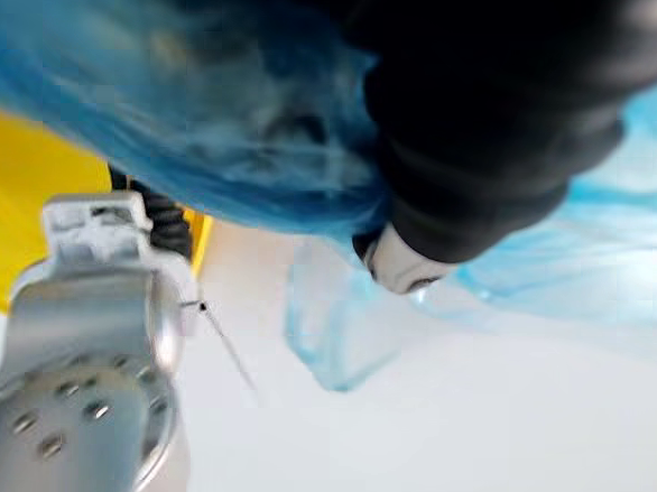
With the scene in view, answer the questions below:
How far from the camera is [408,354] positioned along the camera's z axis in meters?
0.361

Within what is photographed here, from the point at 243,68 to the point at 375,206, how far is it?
0.158 feet

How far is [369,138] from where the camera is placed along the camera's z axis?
86 millimetres

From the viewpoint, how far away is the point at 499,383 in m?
0.362

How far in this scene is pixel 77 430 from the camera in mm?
92

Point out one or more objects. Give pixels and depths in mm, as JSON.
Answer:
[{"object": "bag", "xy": [195, 101], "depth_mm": 94}]

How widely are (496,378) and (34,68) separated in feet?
1.380

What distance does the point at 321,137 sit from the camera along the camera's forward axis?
0.090m

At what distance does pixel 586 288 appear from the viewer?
296mm

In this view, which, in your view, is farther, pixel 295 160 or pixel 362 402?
pixel 362 402

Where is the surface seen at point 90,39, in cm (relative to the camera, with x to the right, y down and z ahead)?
(-6.4, -5.6, 9.6)

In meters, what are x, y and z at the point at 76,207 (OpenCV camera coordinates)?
(-0.114, -0.017, 0.160)

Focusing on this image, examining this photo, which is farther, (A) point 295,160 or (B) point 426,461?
(B) point 426,461

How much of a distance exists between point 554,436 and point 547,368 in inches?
3.60

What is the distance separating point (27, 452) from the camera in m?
0.086

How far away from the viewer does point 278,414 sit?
0.408 m

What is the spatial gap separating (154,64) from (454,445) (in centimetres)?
46.3

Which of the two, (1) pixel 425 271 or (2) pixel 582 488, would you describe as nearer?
(1) pixel 425 271
